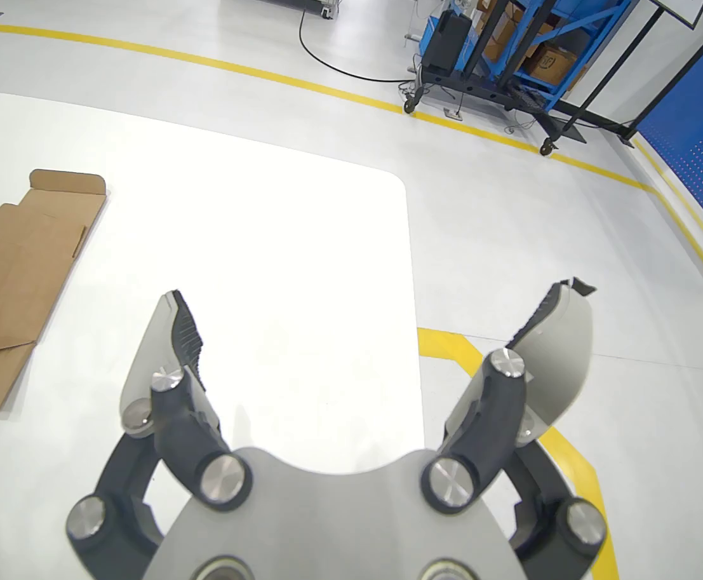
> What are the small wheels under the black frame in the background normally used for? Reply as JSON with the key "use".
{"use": "rolling the frame across the floor"}
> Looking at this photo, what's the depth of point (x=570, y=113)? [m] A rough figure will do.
2.4 metres.
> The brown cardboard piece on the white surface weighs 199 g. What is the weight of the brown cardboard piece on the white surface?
199 g
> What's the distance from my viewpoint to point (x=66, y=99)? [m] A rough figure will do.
1.2 metres.
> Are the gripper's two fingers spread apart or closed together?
Spread apart
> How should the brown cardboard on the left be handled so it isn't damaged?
Grip it gently, without bending or crushing it
